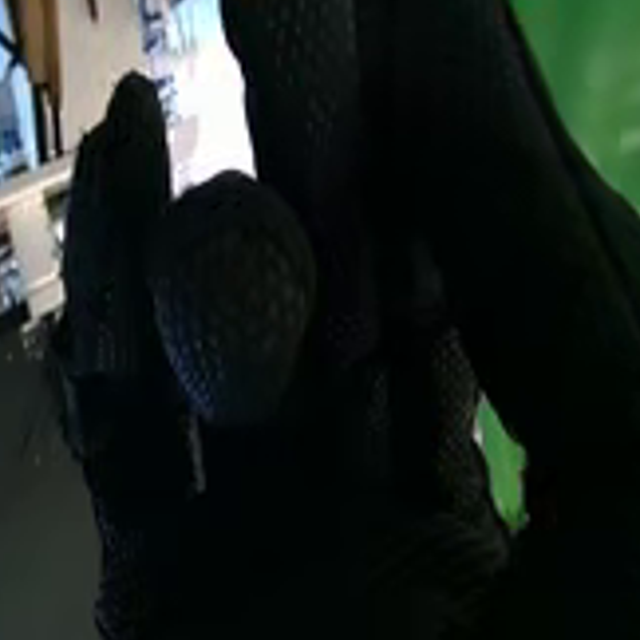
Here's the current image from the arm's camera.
| the spot at (156, 1) distance from viewpoint | 194 cm |
| the spot at (92, 96) distance from viewpoint | 185 cm |
| closer to camera (the spot at (547, 61) vs the spot at (45, 566)) | The spot at (45, 566) |
